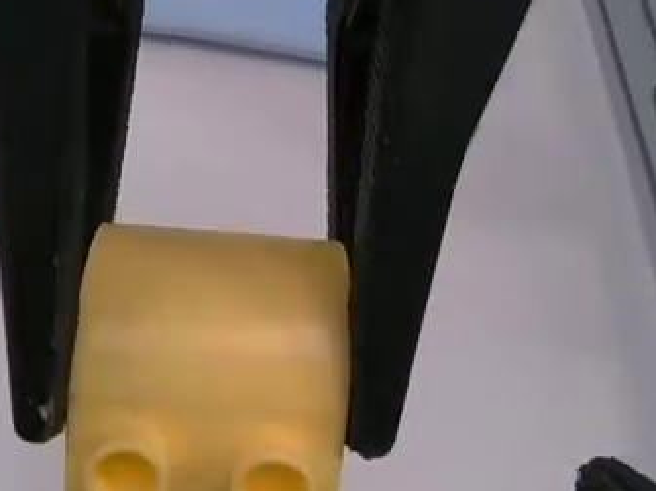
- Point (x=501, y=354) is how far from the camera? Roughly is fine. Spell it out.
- four hundred eighteen millimetres
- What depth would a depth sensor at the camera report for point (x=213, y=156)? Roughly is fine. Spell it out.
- four hundred sixty-four millimetres
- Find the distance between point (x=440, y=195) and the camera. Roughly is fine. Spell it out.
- eighty-one millimetres
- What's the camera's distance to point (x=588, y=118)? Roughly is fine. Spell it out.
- five hundred forty-nine millimetres
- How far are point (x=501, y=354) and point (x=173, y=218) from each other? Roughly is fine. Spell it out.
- one hundred ninety-four millimetres
